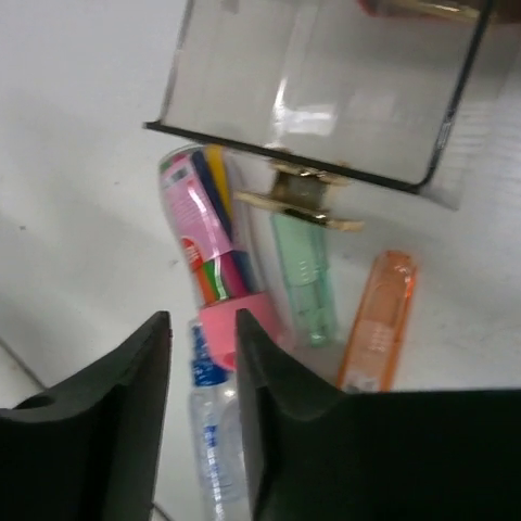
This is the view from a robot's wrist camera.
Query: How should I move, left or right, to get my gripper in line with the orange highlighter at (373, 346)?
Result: Right
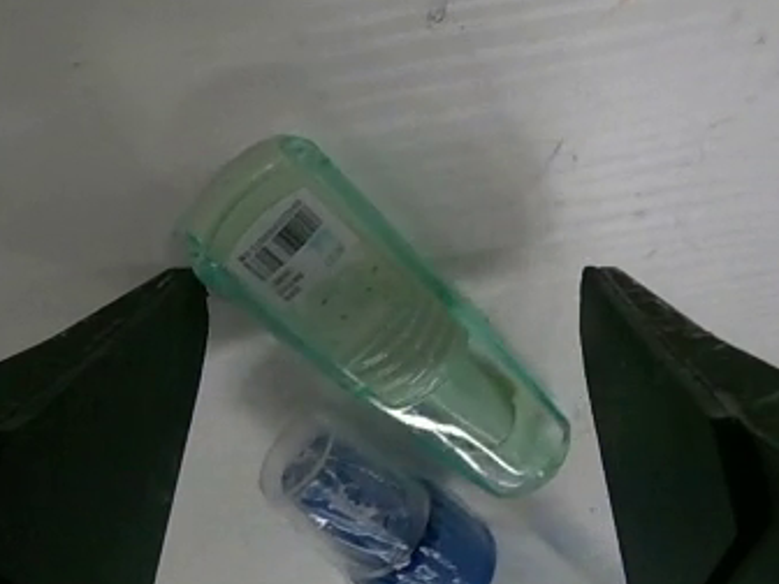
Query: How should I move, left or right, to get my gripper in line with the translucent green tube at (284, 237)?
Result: Left
